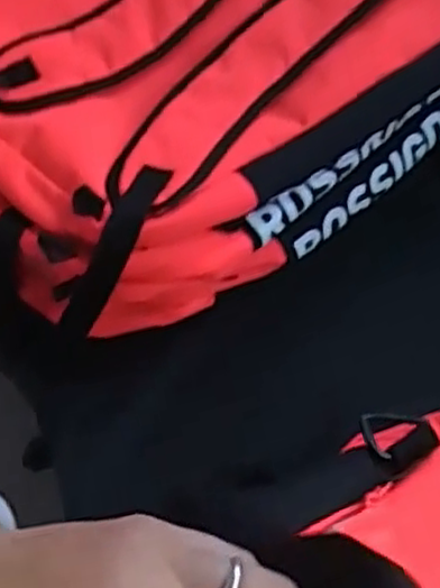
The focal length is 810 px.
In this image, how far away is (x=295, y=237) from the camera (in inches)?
25.50

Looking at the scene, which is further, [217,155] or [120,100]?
[120,100]

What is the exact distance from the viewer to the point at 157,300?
625 millimetres

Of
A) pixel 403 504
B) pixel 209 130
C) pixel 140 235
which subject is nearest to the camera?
pixel 403 504

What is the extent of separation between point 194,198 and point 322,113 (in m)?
0.14

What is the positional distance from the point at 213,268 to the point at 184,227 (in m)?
0.05

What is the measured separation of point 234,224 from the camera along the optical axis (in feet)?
1.98

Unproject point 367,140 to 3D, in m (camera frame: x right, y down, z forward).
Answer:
(0.113, -0.118, 0.642)

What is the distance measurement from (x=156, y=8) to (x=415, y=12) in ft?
0.76

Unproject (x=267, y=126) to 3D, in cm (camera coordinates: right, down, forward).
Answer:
(3.6, -12.7, 62.4)

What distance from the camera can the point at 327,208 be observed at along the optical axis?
2.145ft

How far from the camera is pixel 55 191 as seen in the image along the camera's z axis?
59.1 cm

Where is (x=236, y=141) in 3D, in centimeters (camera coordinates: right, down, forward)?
(1.2, -11.3, 61.0)

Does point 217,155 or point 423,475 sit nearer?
point 423,475

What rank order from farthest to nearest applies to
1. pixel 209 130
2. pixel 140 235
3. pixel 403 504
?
pixel 209 130 → pixel 140 235 → pixel 403 504

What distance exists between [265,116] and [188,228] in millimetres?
117

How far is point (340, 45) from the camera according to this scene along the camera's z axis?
2.190 ft

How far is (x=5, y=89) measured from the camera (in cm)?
65.8

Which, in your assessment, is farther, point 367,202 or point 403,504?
point 367,202

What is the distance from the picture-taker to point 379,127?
64.3 cm

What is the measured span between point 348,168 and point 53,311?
0.26 metres

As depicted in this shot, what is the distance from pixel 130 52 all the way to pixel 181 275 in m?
0.25

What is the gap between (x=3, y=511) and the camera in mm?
279
